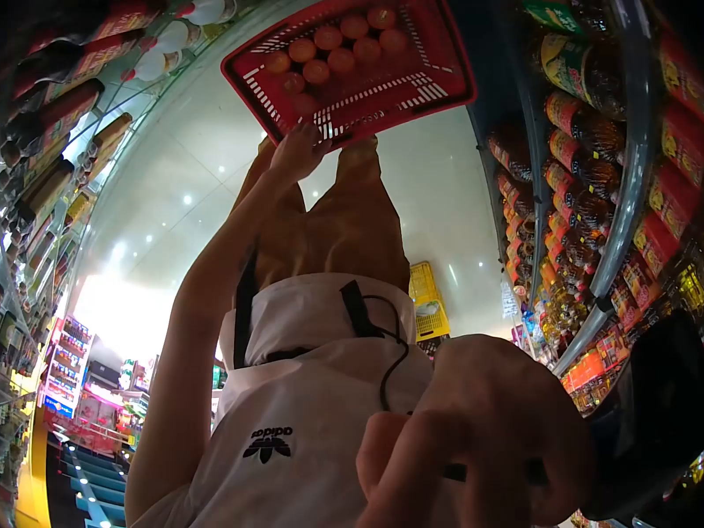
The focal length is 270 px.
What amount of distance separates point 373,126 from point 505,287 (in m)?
2.27

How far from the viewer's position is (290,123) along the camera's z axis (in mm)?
571

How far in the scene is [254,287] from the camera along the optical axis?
0.47 m

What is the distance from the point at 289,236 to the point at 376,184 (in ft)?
1.00

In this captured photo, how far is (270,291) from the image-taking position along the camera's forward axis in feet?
1.47

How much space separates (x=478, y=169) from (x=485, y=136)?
384 millimetres

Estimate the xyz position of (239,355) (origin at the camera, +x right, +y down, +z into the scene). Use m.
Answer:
(-0.191, 0.156, 0.413)

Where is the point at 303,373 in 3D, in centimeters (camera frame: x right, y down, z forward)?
(-5.3, 12.1, 27.8)

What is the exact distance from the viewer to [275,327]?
1.302 feet

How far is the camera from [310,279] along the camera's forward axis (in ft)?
1.46

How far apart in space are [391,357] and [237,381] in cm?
23.8

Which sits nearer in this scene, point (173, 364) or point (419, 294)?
point (173, 364)

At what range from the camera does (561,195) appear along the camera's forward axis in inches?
23.16

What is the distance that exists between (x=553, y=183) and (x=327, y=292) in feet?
2.35

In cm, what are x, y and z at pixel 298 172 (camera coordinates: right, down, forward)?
(-8.8, -15.3, 42.4)

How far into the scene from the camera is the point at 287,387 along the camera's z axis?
24.3 cm

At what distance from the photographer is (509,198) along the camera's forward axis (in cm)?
104.9

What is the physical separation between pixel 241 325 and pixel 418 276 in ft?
5.15

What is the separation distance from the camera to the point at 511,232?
1.28 meters
